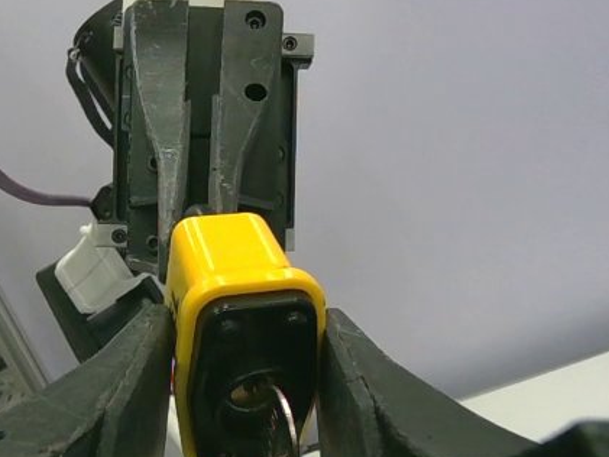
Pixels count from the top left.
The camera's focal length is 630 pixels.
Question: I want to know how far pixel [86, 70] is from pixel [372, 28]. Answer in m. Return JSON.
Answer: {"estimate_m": 0.478}

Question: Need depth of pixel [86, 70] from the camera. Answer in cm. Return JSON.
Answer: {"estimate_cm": 31.0}

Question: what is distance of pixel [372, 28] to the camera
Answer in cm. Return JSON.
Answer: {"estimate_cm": 72.5}

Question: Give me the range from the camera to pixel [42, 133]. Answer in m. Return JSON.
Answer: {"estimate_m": 0.683}

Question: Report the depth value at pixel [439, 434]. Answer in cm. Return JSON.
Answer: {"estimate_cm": 7.5}

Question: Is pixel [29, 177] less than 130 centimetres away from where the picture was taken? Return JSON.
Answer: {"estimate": true}

